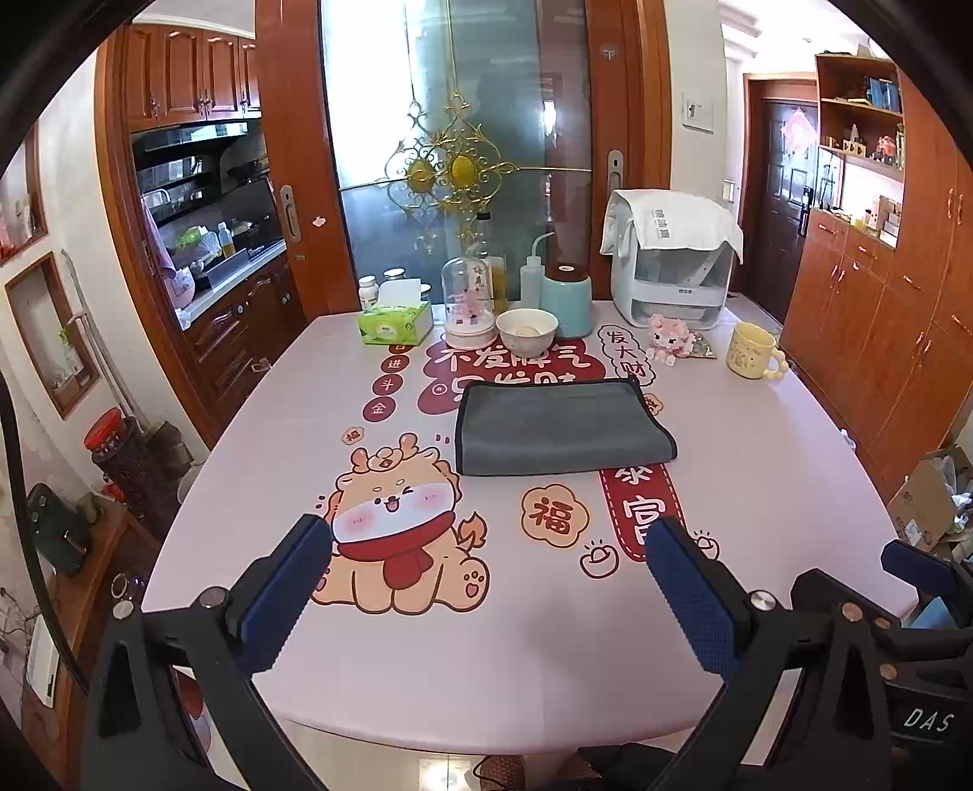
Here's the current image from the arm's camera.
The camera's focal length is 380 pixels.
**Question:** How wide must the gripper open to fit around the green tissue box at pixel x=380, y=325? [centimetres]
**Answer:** 7.8 centimetres

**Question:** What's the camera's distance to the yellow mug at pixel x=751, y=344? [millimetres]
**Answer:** 556 millimetres

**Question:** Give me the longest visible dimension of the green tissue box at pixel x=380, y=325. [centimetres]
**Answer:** 15.4 centimetres

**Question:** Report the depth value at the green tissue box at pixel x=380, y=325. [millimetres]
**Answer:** 731 millimetres

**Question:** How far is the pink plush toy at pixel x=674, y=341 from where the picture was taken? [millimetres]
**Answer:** 627 millimetres

